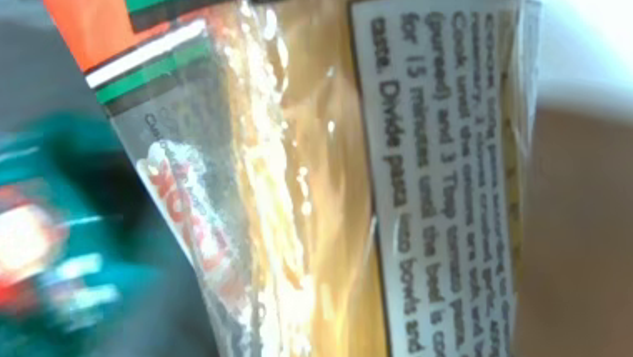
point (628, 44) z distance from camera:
486 mm
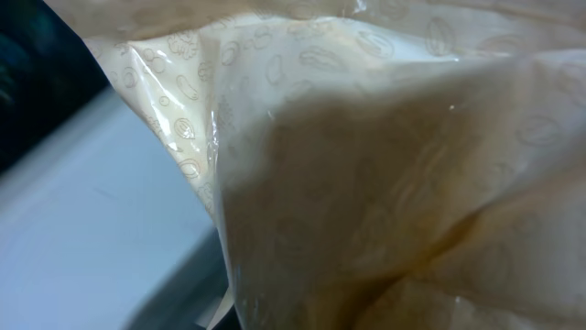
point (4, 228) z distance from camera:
333 mm
